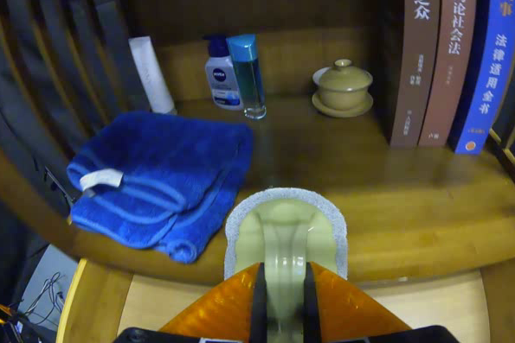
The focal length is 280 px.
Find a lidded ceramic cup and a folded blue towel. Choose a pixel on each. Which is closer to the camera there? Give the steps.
Lidded ceramic cup: pixel (344, 88), depth ≈ 35.1 cm
Folded blue towel: pixel (164, 174), depth ≈ 24.2 cm
Comparison: 24.2 < 35.1
Answer: folded blue towel
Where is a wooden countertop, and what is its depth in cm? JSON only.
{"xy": [418, 212], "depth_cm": 25.3}
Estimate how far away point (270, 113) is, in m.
0.423
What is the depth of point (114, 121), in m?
0.297
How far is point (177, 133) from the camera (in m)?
0.297
